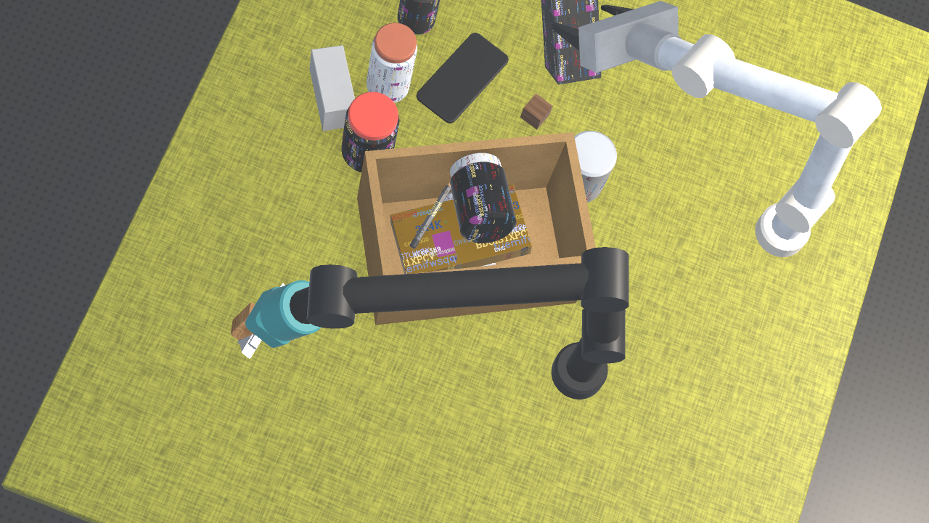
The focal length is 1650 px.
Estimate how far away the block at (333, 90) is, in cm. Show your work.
Real size ≈ 12.1 cm
Edges: (324, 48), (341, 128)
Size in the image = sqrt((341 - 324)^2 + (128 - 48)^2) = 82 px
Depth = focal length * real size / size in the image = 1650 * 12.1 / 82 = 243.5 cm
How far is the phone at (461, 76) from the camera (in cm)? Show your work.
Real size ≈ 7.3 cm
Edges: (445, 62), (479, 93)
Size in the image = sqrt((479 - 445)^2 + (93 - 62)^2) = 46 px
Depth = focal length * real size / size in the image = 1650 * 7.3 / 46 = 261.8 cm
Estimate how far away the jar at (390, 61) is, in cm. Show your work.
Real size ≈ 6.3 cm
Edges: (370, 57), (413, 66)
Size in the image = sqrt((413 - 370)^2 + (66 - 57)^2) = 44 px
Depth = focal length * real size / size in the image = 1650 * 6.3 / 44 = 236.2 cm
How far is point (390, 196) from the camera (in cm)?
243.3
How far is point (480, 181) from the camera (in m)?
2.277
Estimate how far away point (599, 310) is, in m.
2.039
